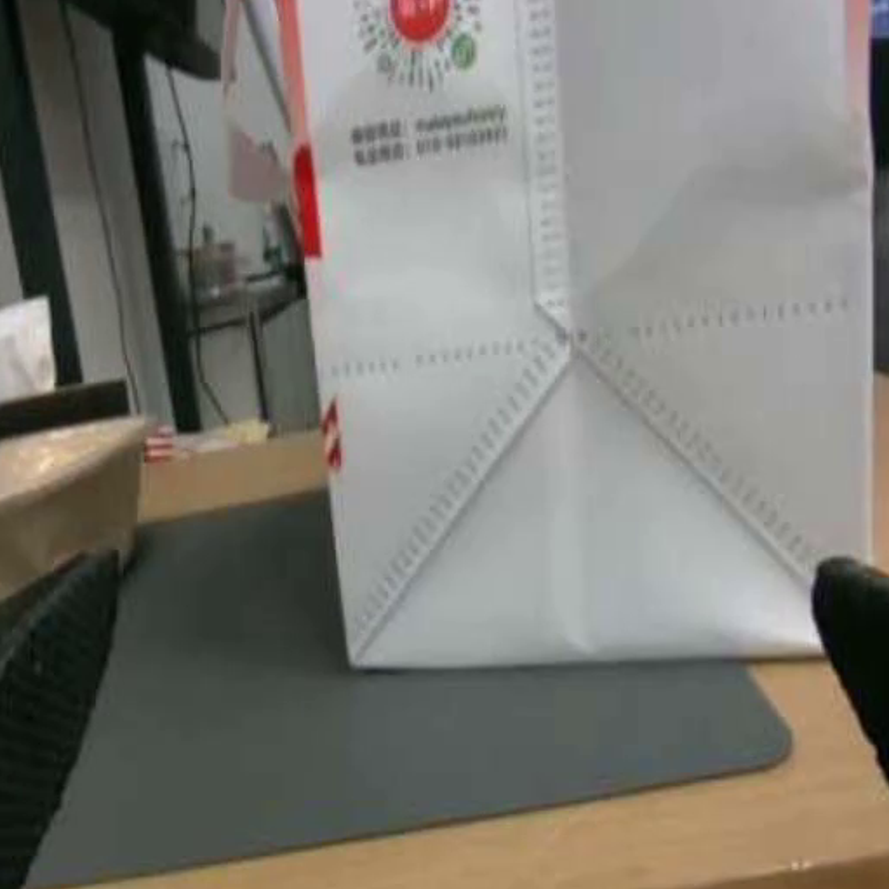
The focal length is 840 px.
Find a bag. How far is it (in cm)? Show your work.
Position in the image: (597, 291)
Endpoints: (308, 291), (872, 269)
Size in the image = √((872 - 308)² + (291 - 269)²) = 564 px
Physical size ≈ 18.9 cm
Depth = focal length × physical size / size in the image = 840 × 18.9 / 564 = 28.1 cm
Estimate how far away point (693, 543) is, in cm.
29.6
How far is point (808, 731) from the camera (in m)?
0.254
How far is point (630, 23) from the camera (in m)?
0.270
